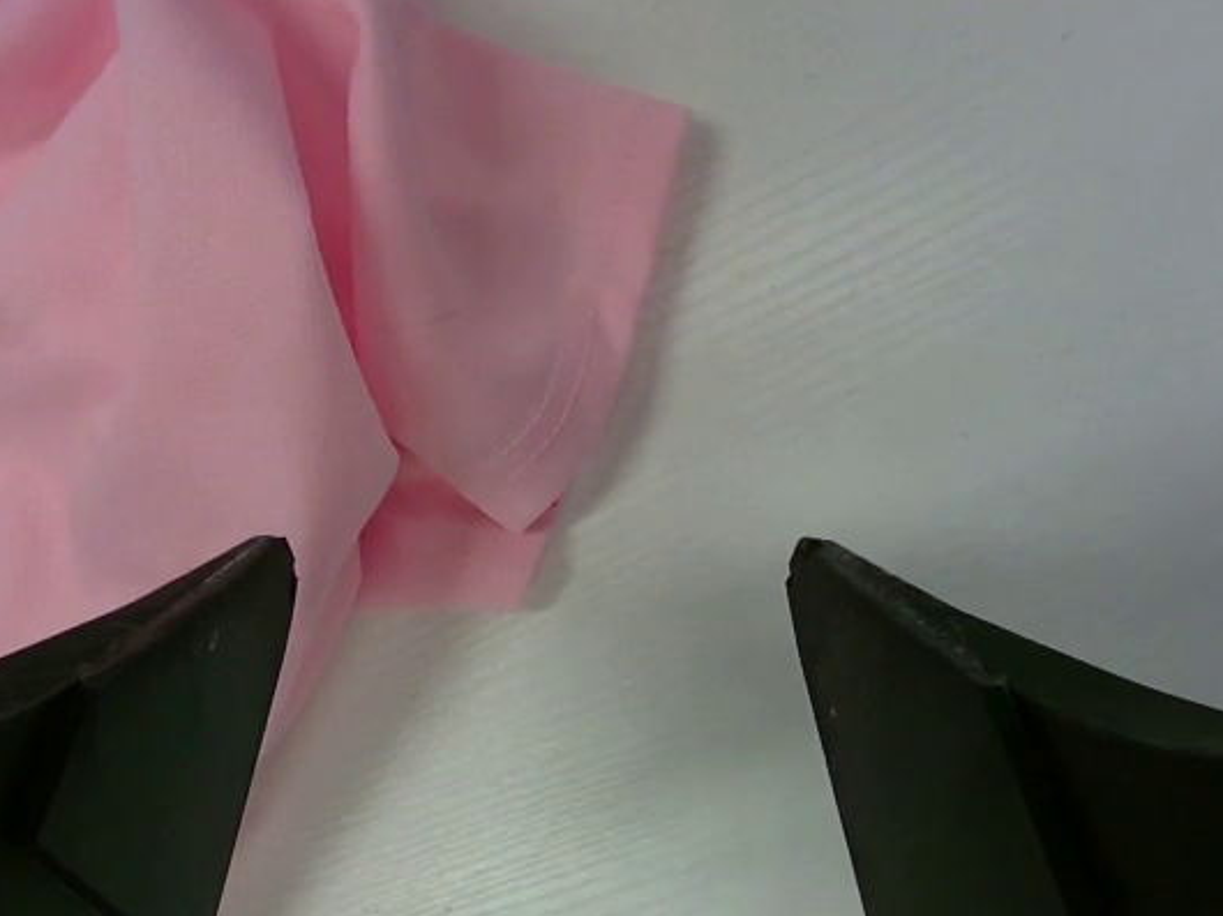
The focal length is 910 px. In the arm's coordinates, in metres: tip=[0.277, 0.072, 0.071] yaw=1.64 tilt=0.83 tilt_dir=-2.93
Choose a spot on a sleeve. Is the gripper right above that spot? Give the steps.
Sleeve: pixel (511, 176)
Spot straight below the gripper: (589, 507)
Error right in the picture ≈ -0.017 m
Error up in the picture ≈ 0.080 m
Picture right, in the arm's axes = (cos(yaw), sin(yaw)) = (cos(1.64), sin(1.64)) = (-0.069, 0.998)
Picture up, in the arm's axes = (-sin(yaw), cos(yaw)) = (-0.998, -0.069)
Move = error right × picture right + error up × picture up = -0.017 × (-0.069, 0.998) + 0.080 × (-0.998, -0.069) = (-0.079, -0.022) m
Target = tip + move = (0.277, 0.072) + (-0.079, -0.022) = (0.198, 0.050) m
Distance to move = √((-0.079)² + (-0.022)²) = 0.082 m
Lined up (within 0.02 m)? 0.082 ≥ 0.02, so no
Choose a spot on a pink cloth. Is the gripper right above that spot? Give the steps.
Pink cloth: pixel (204, 250)
Spot straight below the gripper: (589, 507)
Error right in the picture ≈ -0.070 m
Error up in the picture ≈ 0.057 m
Picture right, in the arm's axes = (cos(yaw), sin(yaw)) = (cos(1.64), sin(1.64)) = (-0.069, 0.998)
Picture up, in the arm's axes = (-sin(yaw), cos(yaw)) = (-0.998, -0.069)
Move = error right × picture right + error up × picture up = -0.070 × (-0.069, 0.998) + 0.057 × (-0.998, -0.069) = (-0.052, -0.074) m
Target = tip + move = (0.277, 0.072) + (-0.052, -0.074) = (0.225, -0.002) m
Distance to move = √((-0.052)² + (-0.074)²) = 0.090 m
Lined up (within 0.02 m)? 0.090 ≥ 0.02, so no
